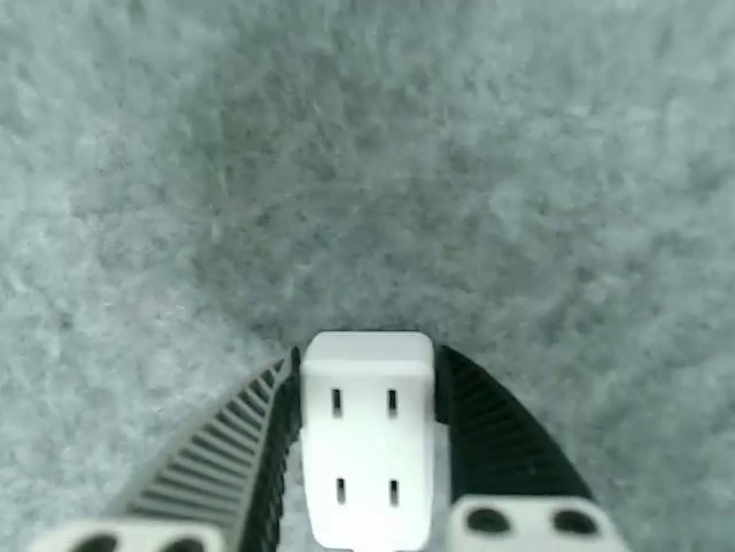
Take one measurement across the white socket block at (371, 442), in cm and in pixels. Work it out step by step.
Real size ≈ 3.0 cm
Edges: (302, 442), (433, 442)
Size in the image = 433 - 302 = 131 px
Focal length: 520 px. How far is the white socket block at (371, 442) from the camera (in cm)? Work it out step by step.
Distance from the camera = focal length × real size / size in the image = 520 × 3.0 / 131 = 11.9 cm
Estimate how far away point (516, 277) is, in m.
0.121
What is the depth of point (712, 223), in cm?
11.4
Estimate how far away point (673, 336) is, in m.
0.121
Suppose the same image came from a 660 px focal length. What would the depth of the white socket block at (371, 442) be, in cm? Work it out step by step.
Distance from the camera = focal length × real size / size in the image = 660 × 3.0 / 131 = 15.1 cm
